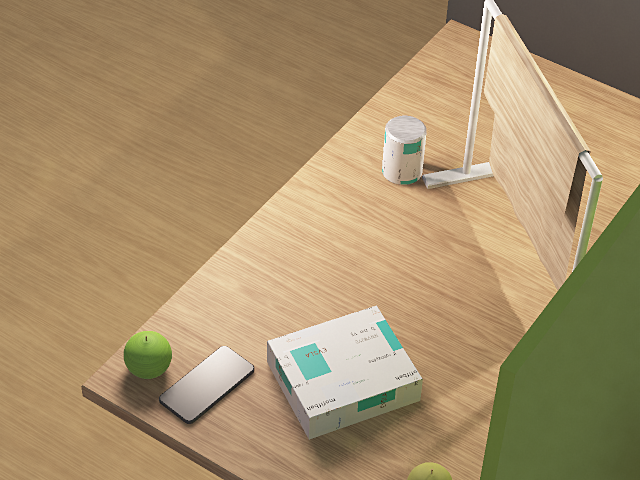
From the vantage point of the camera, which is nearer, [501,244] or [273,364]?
[273,364]

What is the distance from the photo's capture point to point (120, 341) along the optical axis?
326.9cm

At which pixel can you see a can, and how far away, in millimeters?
(404,150), 2654 millimeters

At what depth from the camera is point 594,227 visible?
265.9 centimetres

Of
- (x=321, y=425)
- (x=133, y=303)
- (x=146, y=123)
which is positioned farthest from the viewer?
(x=146, y=123)

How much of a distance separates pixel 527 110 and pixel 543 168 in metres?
0.10

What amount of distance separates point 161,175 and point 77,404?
0.71 meters

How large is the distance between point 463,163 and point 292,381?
24.02 inches

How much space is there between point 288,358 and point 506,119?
531 mm

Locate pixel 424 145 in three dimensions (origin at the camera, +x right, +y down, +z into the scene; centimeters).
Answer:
(18.7, -16.9, 267.8)

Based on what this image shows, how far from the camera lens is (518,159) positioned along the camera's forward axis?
250.4 cm

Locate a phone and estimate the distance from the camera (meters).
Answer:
(206, 384), 2.381 meters

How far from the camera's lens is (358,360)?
236.2 centimetres

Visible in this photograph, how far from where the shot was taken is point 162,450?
3071mm

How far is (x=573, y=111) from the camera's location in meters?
2.88

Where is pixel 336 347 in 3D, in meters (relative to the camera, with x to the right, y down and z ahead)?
(0.026, 0.171, 2.379)

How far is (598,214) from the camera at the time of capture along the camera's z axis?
8.800ft

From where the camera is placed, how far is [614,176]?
2.75m

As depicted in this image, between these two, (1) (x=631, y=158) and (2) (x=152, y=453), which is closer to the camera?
(1) (x=631, y=158)
